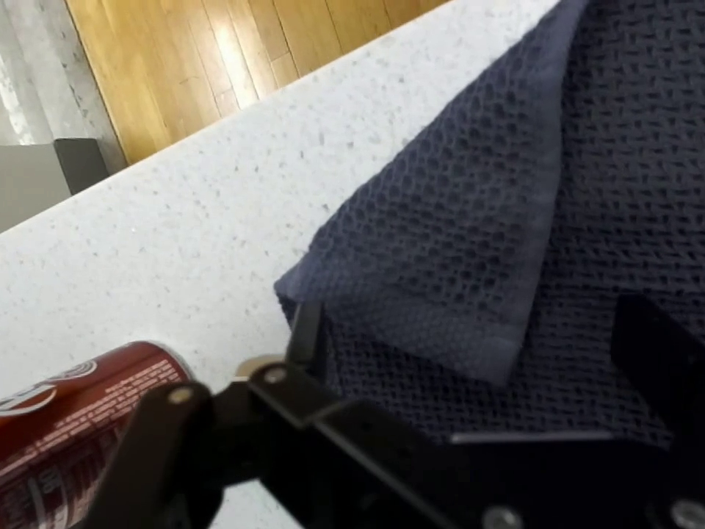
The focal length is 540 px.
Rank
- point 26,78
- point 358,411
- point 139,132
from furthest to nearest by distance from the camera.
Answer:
point 26,78, point 139,132, point 358,411

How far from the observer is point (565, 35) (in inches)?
5.17

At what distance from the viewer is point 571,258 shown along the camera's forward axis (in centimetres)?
16.4

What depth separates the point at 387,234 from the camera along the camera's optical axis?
17.4 cm

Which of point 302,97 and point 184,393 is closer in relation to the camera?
point 184,393

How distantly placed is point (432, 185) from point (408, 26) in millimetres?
55

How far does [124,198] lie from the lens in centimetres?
25.3

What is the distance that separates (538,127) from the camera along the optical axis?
0.139 metres

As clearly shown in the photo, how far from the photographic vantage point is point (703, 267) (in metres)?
0.148

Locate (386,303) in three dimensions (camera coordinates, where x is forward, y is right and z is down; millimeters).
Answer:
(174, 11, 13)

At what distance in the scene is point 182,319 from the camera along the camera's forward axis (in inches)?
10.00

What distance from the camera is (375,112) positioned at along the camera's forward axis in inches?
7.31

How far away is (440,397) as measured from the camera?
19.4 centimetres

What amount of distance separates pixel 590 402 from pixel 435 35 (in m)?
0.128

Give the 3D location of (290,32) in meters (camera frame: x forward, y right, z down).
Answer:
(1.157, -0.133, -0.500)

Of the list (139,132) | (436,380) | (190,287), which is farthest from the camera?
(139,132)

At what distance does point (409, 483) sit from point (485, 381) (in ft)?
0.334

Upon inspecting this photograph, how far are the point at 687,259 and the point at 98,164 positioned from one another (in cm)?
157.1

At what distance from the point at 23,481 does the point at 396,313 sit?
0.139 m

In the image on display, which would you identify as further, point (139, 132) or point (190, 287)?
point (139, 132)

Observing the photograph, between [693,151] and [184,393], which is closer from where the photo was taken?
[184,393]

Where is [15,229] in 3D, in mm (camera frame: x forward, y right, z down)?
(297, -183, -19)

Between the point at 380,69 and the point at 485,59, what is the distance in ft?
0.118
